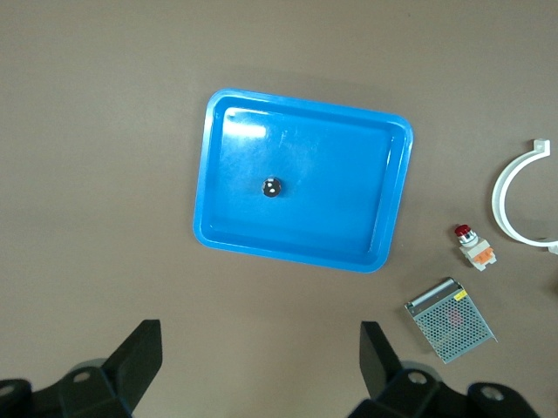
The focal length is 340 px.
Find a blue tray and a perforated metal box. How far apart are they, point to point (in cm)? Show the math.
Blue tray: pixel (336, 160), depth ≈ 57.5 cm
Perforated metal box: pixel (445, 313), depth ≈ 57.8 cm
Gap across the image ≈ 32.2 cm
Depth gap = 57.8 − 57.5 = 0.3 cm
Total distance = √(gap across the image² + depth gap²) = √(32.2² + 0.3²) = 32.2 cm
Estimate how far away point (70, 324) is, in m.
0.641
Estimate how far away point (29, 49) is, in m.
0.556
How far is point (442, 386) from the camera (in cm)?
10.6
